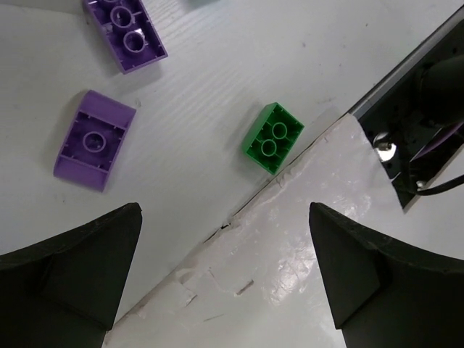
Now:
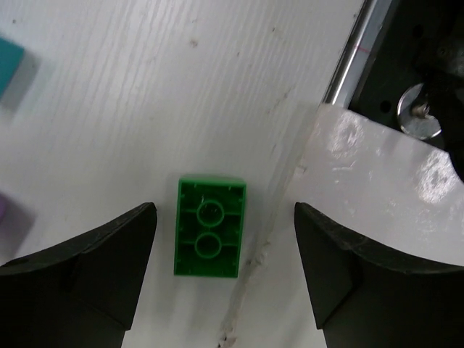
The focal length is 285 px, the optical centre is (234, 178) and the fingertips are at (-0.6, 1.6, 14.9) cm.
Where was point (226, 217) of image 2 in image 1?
[285, 138]
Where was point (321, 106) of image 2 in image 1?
[347, 114]
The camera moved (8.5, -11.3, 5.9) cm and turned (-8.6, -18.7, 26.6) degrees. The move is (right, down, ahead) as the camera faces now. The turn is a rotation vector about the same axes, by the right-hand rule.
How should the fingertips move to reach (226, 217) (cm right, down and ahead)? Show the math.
Same point in image 1: (285, 138)
Lens distortion: small
Corrected for the turn = (285, 138) rotated by (8.6, 18.7, -26.6) degrees = (352, 42)
Shift in y = 42 - 217 = -175 px
Pixels from centre = 42 - 178 = -136 px
Depth = (focal length * move down - pixels from centre * move ahead) / shift = (285 * (-11.3) - (-136) * 5.9) / (-175) = (-3220.5 - (-802.4)) / (-175) = -2418.1 / (-175) = 13.8 cm
Right of the camera = (x - centre x) * depth / focal length = (226 - 234) * 13.8 / 285 = -0.4 cm
Down from the camera = (y - centre y) * depth / focal length = (217 - 178) * 13.8 / 285 = 1.9 cm
From the fingertips = (right, down, depth) - fingertips = (-0.4, 1.9, 13.8) - (-0.6, 1.6, 14.9) = (0.2, 0.3, -1.1) cm
Between the fingers? yes
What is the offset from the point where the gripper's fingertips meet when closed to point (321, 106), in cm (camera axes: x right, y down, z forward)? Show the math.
Same point in image 1: (347, 114)
Lens distortion: small
Corrected for the turn = (347, 114) rotated by (8.6, 18.7, -26.6) degrees = (417, -31)
Shift in y = -31 - 106 = -137 px
Pixels from centre = -31 - 178 = -209 px
Depth = (focal length * move down - pixels from centre * move ahead) / shift = (285 * (-11.3) - (-209) * 5.9) / (-137) = (-3220.5 - (-1233.1)) / (-137) = -1987.4 / (-137) = 14.5 cm
Right of the camera = (x - centre x) * depth / focal length = (321 - 234) * 14.5 / 285 = 4.4 cm
Down from the camera = (y - centre y) * depth / focal length = (106 - 178) * 14.5 / 285 = -3.7 cm
From the fingertips = (right, down, depth) - fingertips = (4.4, -3.7, 14.5) - (-0.6, 1.6, 14.9) = (5.0, -5.3, -0.4) cm
Between the fingers? no
